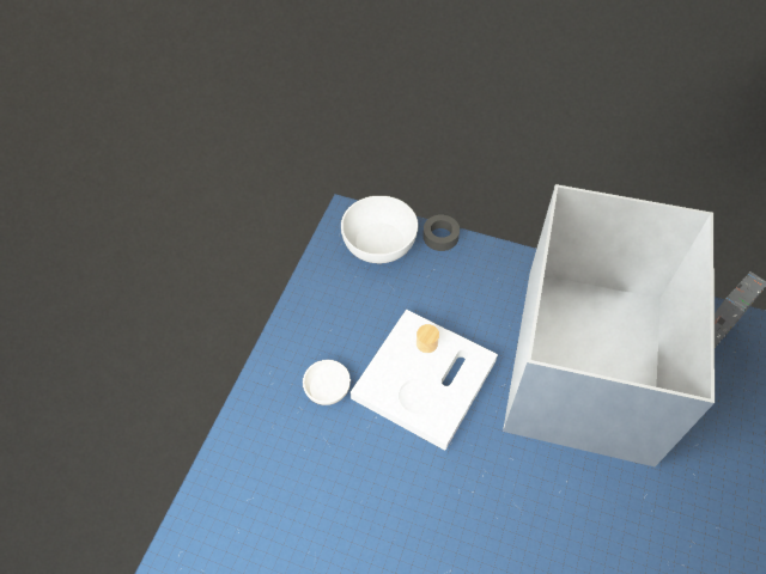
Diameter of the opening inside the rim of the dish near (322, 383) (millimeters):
56
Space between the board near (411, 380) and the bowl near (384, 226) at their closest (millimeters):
80
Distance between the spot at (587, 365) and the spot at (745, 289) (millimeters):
209
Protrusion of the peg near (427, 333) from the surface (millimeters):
26
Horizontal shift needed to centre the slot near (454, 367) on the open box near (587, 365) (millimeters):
177
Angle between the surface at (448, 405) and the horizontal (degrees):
0
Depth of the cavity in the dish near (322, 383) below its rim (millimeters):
18
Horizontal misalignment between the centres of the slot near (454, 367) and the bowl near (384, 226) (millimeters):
236
